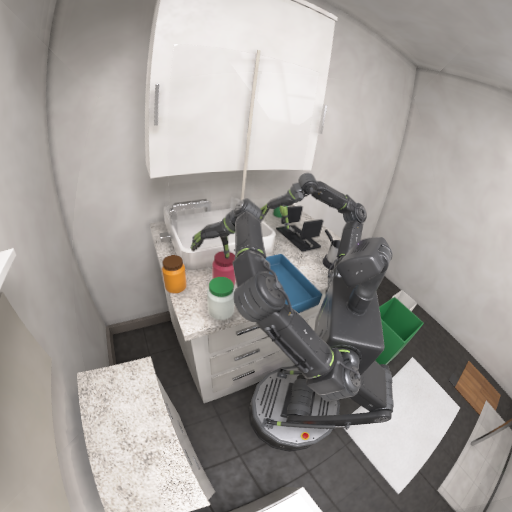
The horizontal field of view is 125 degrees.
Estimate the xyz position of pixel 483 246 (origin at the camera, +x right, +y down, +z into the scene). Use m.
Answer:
(2.144, -0.090, 1.460)

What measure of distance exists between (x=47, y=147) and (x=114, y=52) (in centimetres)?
56.1

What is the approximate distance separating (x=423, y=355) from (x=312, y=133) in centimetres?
209.6

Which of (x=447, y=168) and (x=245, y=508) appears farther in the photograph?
(x=447, y=168)

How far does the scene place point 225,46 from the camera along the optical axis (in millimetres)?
659

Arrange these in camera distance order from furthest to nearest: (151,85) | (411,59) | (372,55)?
(411,59) → (372,55) → (151,85)

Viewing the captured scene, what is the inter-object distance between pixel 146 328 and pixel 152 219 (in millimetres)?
924

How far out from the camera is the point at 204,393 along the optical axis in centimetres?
117.4

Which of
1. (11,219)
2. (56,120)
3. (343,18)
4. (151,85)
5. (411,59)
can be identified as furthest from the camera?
(411,59)

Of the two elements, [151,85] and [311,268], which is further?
[311,268]

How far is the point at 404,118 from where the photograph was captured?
182.3 cm

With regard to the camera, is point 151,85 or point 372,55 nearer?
point 151,85

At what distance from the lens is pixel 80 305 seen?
1054mm

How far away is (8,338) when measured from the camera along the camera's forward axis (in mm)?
304

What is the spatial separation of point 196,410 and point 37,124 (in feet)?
5.794

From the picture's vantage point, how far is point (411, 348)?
67.99 inches

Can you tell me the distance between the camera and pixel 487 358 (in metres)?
1.412

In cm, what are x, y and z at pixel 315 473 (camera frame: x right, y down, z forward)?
(35.0, 127.8, 92.0)

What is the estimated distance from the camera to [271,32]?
681 mm

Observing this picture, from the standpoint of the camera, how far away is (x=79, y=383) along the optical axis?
0.592 metres

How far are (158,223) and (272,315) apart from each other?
1.095m

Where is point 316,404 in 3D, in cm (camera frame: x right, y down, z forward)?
(34.2, 84.0, 110.9)

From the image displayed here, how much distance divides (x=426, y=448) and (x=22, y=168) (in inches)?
106.56
